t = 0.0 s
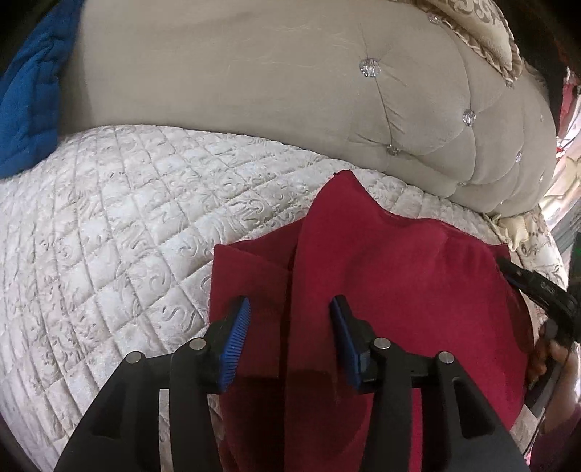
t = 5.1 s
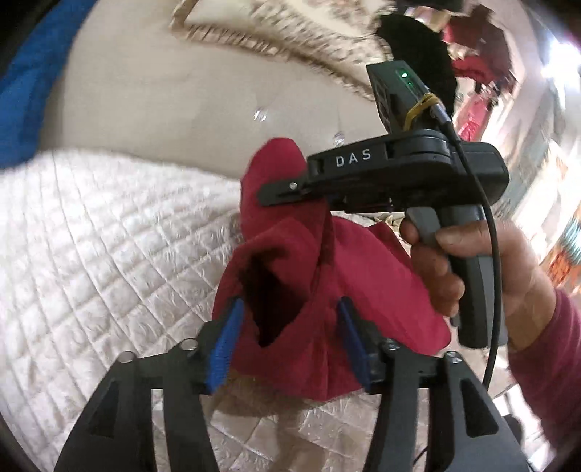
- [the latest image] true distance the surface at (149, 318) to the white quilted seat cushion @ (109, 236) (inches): 4
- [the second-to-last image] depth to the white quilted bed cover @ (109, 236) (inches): 5
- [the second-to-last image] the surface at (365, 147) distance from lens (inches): 10
